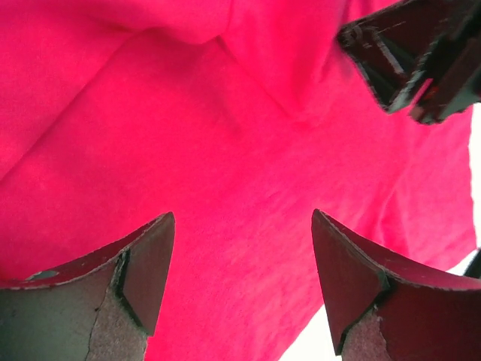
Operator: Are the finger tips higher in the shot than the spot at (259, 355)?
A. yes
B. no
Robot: A. yes
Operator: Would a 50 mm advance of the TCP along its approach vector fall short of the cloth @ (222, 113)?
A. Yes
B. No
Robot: A. Yes
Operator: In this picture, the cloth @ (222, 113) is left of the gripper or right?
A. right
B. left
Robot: B. left
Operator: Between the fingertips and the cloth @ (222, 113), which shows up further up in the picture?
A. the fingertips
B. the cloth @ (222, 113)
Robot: B. the cloth @ (222, 113)
